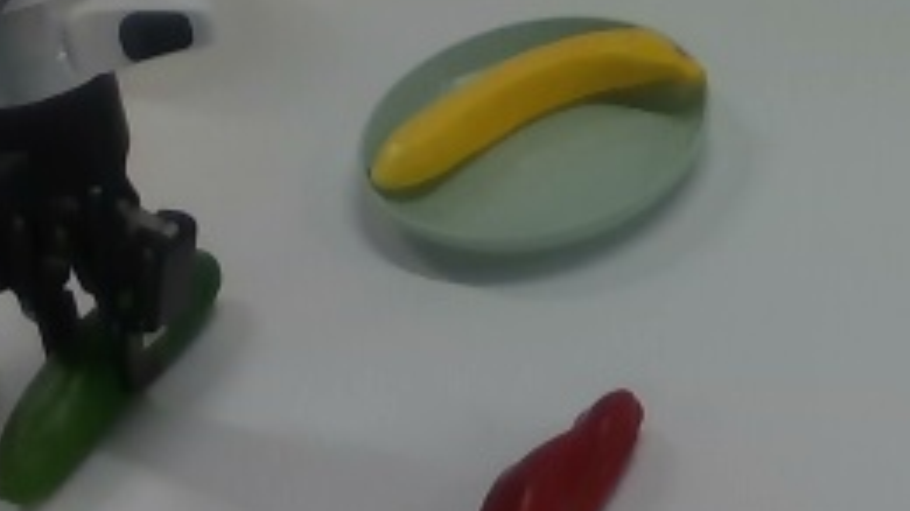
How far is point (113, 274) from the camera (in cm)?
102.2
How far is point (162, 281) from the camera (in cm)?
99.9
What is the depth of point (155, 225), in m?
1.00
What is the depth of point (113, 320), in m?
1.03
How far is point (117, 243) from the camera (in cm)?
100.8
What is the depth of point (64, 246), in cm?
100.4
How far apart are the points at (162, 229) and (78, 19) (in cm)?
11.5
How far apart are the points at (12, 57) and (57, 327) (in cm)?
19.2
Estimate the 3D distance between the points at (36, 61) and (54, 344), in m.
0.19
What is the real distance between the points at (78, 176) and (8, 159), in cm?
3.2
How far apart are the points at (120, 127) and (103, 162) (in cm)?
2.1
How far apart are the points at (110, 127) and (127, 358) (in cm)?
12.6
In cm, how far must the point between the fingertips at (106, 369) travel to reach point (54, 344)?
2.9
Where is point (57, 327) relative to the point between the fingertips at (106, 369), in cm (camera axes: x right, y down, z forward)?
-2.3, -2.2, -0.4
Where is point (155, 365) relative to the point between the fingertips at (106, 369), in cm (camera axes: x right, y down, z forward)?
2.9, -0.5, -1.8
